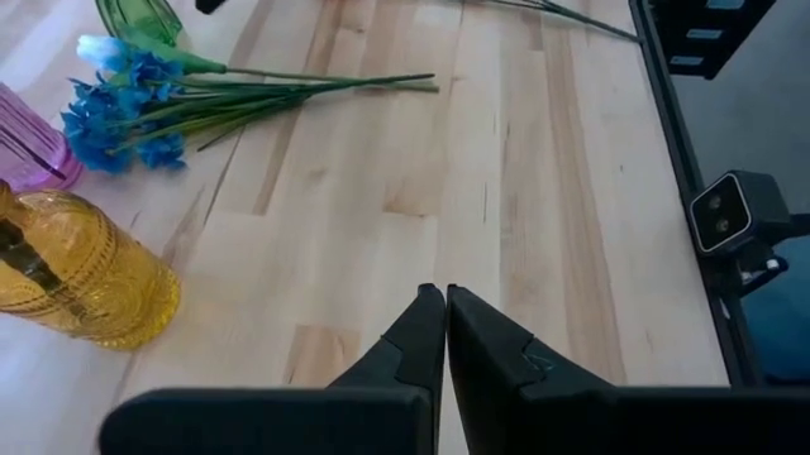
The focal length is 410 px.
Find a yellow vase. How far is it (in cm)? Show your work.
Location: (89, 285)
Edges: (59, 330), (99, 210)
Apparent size = sqrt((99 - 59)^2 + (330 - 210)^2) = 126 px
Real size ≈ 6.9 cm
Distance = focal length * real size / apparent size = 410 * 6.9 / 126 = 22.5 cm
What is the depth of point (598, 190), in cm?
32.1
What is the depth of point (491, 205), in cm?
31.5
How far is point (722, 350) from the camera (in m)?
0.260
